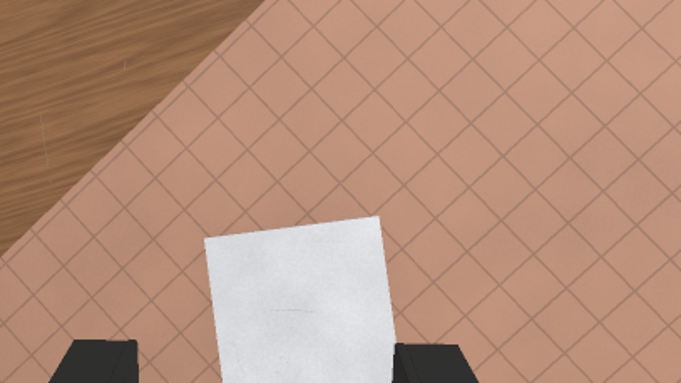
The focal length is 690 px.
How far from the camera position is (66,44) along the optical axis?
23.1 centimetres

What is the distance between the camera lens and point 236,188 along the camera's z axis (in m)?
0.229

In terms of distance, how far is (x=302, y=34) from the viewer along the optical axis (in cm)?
22.9

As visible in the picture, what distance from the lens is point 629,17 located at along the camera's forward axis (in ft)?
0.751

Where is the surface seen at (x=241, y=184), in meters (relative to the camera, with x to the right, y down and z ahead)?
(-0.033, -0.002, 0.229)

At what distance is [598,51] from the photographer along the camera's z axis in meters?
0.229

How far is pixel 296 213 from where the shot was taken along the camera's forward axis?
0.229 m

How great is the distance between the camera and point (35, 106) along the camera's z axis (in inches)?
9.08

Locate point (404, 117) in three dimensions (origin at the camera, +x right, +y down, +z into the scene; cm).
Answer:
(2.1, -2.4, 22.9)

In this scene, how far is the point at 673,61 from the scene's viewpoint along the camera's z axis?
22.9cm
